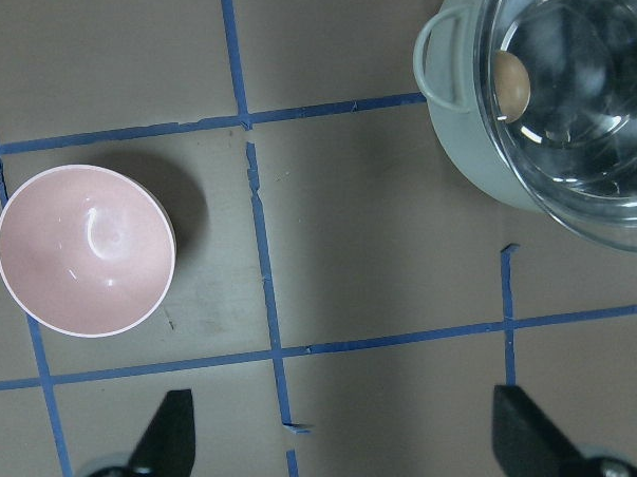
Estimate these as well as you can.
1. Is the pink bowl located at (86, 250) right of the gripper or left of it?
left
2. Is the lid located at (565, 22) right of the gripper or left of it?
right
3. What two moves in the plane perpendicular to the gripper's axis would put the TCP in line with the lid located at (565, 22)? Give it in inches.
right by 8.2 in, then up by 7.9 in
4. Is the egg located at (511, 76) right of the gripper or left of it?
right
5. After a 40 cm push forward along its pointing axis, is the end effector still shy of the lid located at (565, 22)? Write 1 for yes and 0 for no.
0
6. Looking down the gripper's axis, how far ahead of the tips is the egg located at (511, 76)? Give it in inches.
9.5 in
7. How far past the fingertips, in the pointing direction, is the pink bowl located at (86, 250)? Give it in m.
0.306 m
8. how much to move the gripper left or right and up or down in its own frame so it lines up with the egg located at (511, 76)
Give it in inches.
right by 5.9 in, then up by 5.8 in
